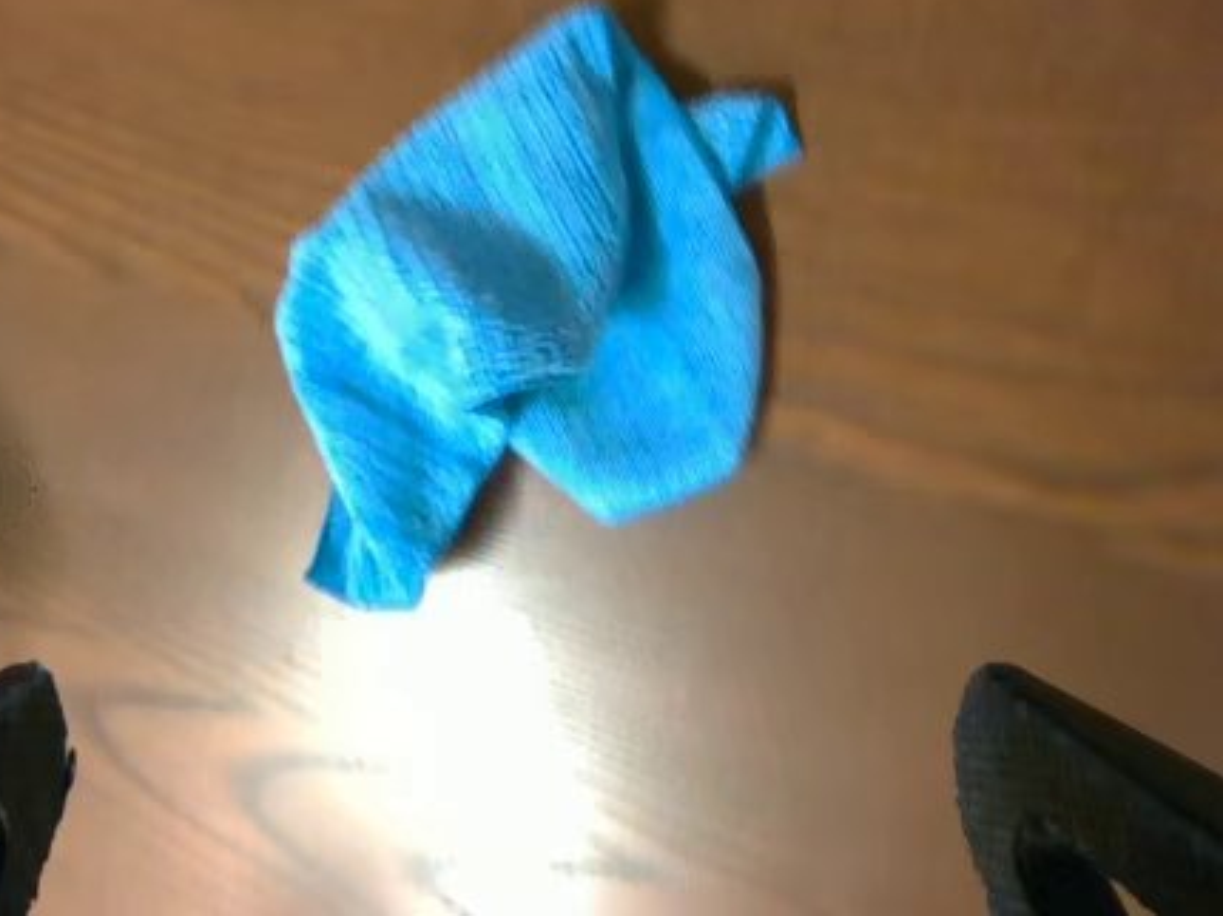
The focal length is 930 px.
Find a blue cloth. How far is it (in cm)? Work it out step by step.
Location: (519, 314)
Edges: (451, 100), (617, 521)
Apparent size = sqrt((617 - 451)^2 + (521 - 100)^2) = 453 px
True size: about 16.3 cm
Depth = focal length * true size / apparent size = 930 * 16.3 / 453 = 33.5 cm
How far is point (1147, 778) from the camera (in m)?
0.07
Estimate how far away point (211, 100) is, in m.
0.40
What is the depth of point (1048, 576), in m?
0.32
